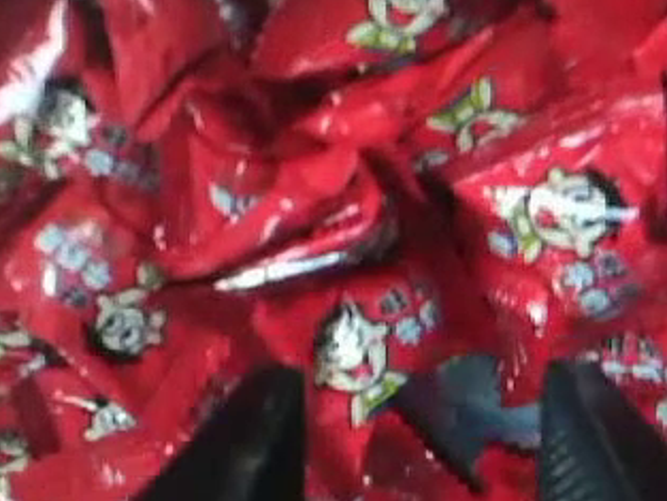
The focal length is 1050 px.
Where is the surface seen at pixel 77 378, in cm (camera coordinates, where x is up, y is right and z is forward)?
(-2.0, -4.1, 17.7)

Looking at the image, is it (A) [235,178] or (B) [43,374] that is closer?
(A) [235,178]

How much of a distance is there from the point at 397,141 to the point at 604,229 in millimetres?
31

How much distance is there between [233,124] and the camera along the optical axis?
15.6 cm

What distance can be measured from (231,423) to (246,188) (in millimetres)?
59

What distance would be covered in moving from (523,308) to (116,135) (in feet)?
0.21

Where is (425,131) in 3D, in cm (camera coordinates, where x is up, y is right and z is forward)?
(1.6, 1.2, 14.2)

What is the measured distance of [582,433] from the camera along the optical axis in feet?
0.32

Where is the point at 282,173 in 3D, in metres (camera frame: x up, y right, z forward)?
(0.011, -0.007, 0.149)

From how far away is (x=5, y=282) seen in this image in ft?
0.57

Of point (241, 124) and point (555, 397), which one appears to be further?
point (241, 124)

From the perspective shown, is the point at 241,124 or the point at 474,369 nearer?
the point at 241,124

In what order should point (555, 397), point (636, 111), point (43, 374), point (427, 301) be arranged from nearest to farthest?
point (555, 397), point (636, 111), point (427, 301), point (43, 374)

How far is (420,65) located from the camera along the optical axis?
14.4 centimetres

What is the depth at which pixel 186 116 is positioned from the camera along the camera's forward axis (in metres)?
0.16

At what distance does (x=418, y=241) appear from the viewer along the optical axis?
0.15 m

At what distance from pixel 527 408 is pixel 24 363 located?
0.274 feet

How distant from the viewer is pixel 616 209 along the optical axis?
0.14 metres

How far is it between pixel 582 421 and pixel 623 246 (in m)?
0.04

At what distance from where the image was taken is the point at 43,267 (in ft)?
0.56

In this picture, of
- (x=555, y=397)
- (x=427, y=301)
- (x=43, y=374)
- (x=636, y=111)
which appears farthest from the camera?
(x=43, y=374)

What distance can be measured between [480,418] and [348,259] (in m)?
0.05

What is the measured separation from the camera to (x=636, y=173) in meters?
0.13
